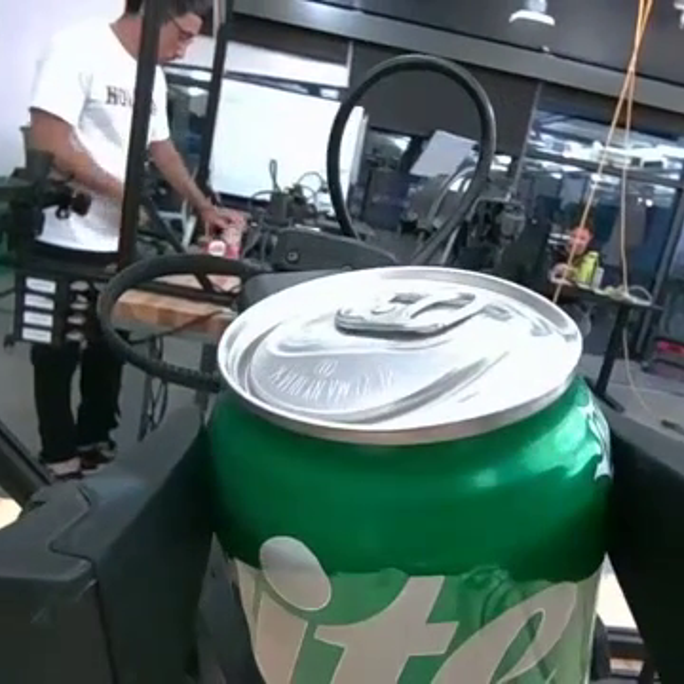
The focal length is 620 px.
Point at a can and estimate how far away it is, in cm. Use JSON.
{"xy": [409, 434], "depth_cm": 7.1}
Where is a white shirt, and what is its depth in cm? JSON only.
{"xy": [88, 65], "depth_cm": 168.1}
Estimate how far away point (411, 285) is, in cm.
10.0
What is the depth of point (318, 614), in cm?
7.8
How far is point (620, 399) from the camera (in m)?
4.056
